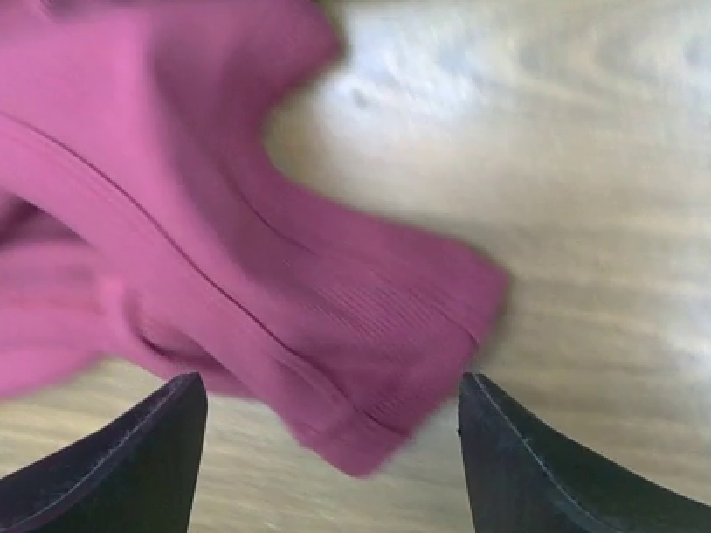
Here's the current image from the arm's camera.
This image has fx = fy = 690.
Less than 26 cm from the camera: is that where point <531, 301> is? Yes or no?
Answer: yes
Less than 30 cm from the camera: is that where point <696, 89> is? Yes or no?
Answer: yes
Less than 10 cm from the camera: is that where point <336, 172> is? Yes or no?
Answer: no
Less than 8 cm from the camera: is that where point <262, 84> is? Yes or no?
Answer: no
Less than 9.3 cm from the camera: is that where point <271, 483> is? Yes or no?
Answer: no
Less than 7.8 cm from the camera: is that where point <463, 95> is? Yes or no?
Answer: no
